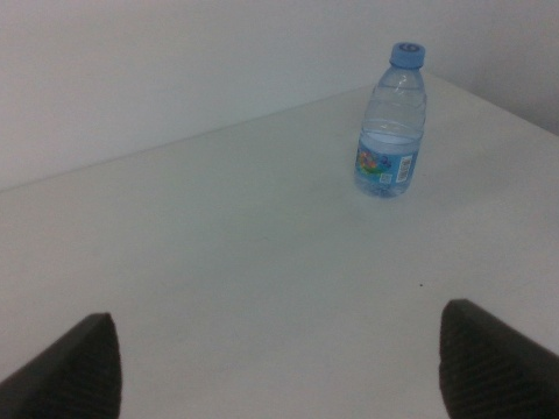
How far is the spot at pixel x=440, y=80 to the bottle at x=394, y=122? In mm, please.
Around 422 mm.
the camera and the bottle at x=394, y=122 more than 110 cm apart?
nope
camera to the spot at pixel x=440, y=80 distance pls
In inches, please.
35.5 in or so.
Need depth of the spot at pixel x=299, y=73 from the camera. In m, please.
Maybe 0.730 m.
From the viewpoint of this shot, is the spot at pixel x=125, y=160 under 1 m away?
yep
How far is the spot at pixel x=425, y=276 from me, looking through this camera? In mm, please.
513 mm from the camera.
